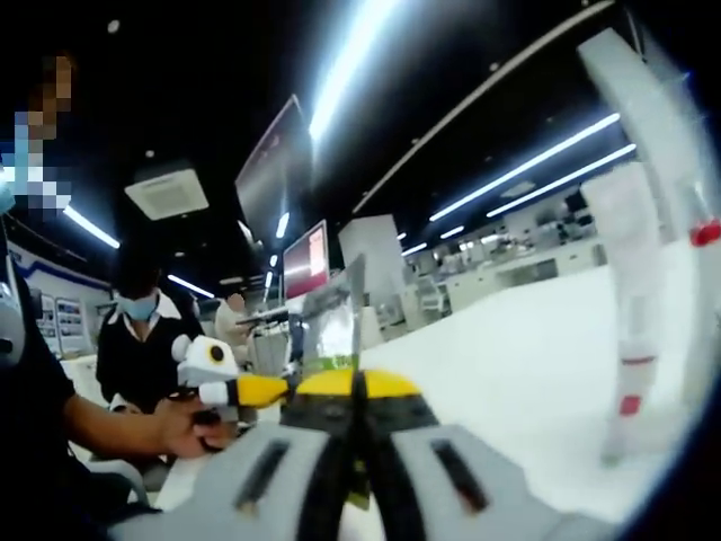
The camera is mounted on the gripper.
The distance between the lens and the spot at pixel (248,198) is 1.01 m.
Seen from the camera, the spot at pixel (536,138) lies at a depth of 2.72 m.
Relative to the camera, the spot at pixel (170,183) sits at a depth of 1.89 m.
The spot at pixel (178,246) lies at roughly 3.73 m from the camera.
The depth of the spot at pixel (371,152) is 3.03 m.
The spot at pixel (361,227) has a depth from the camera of 5.20 m.
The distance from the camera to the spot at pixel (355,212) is 5.07 m.
